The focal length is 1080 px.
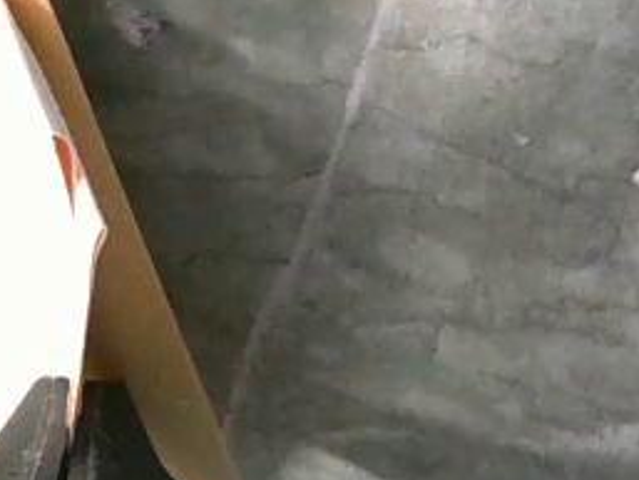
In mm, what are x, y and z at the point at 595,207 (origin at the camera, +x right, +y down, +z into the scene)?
(23, -3, 97)

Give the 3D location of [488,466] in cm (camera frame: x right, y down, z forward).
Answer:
(1.8, 2.5, 12.4)

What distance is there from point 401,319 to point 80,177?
0.04 metres

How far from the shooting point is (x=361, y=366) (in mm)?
128

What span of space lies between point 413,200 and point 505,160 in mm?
12

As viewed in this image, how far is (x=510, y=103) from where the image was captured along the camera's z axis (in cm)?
9.6

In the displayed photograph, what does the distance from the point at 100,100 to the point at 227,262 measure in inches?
0.98

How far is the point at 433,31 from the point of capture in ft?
0.32

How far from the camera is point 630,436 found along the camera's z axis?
110 millimetres

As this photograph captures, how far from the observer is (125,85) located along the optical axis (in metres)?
0.12

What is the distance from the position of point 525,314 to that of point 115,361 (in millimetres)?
58

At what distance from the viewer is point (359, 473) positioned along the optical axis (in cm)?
14.0

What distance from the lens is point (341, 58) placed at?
10.4cm

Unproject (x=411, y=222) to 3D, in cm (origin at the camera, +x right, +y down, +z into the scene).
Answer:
(0.9, -0.2, 11.0)

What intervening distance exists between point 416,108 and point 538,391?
0.106 feet

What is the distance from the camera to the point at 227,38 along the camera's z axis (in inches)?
4.34

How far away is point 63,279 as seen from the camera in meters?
0.14
